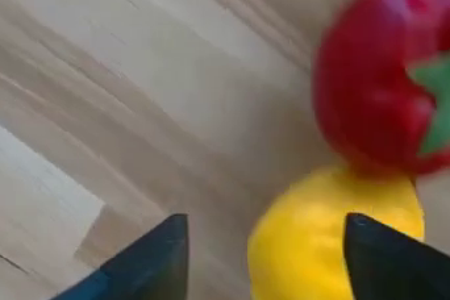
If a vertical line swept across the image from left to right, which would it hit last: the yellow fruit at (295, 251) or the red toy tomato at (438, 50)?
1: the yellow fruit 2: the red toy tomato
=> 2
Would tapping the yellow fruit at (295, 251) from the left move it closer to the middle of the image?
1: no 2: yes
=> 1
